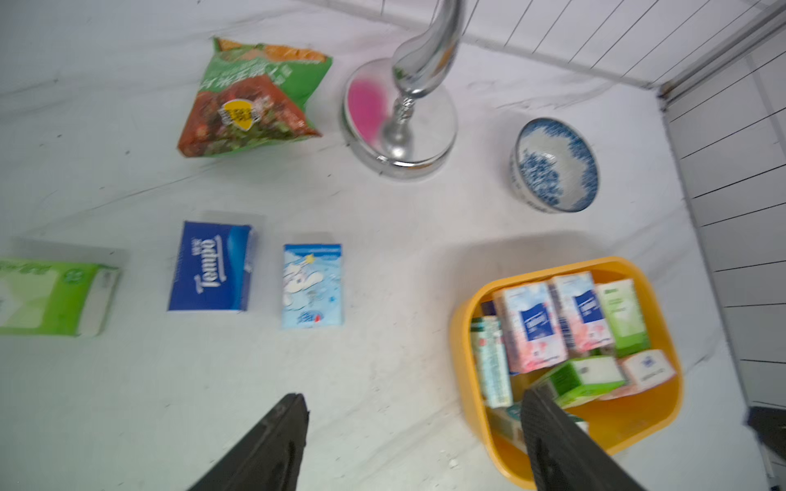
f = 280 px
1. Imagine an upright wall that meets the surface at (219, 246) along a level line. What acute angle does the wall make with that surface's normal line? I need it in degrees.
7
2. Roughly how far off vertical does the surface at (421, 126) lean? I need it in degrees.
89
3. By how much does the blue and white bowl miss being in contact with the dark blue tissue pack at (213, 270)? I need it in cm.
28.4
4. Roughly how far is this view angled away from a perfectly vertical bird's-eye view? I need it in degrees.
20
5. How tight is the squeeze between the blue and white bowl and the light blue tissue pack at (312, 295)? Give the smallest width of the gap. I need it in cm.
21.4
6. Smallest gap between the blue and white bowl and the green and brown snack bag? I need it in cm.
21.8
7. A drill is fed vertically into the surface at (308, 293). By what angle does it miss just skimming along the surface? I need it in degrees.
86
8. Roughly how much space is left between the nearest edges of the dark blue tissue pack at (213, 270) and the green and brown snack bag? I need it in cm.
6.2
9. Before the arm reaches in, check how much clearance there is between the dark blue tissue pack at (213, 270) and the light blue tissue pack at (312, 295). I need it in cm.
2.9
